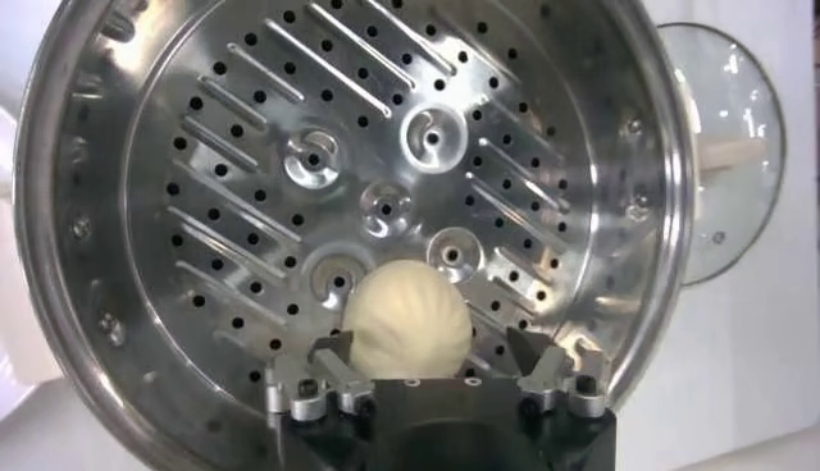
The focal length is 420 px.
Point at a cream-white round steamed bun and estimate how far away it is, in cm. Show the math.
Location: (408, 324)
Edge pixels: (344, 319), (469, 319)
Size in pixels = 469 − 344 = 125 px
True size ≈ 7.4 cm
Distance = focal length × true size / size in pixels = 420 × 7.4 / 125 = 24.9 cm
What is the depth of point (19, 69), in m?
0.331
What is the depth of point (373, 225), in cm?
25.3
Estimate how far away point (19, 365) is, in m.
0.181
